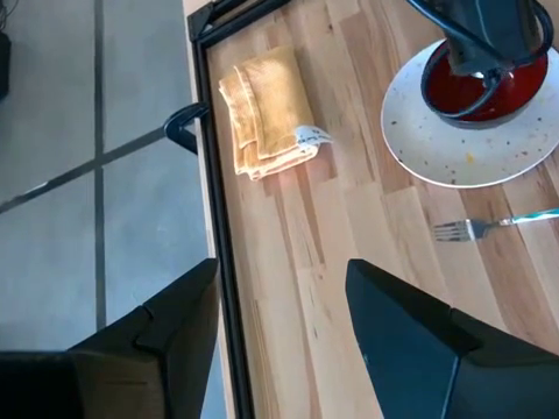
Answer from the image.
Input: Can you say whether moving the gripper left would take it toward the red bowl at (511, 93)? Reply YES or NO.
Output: NO.
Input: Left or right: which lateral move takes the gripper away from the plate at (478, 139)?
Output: Left.
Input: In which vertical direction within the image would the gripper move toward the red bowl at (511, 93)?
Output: Up.
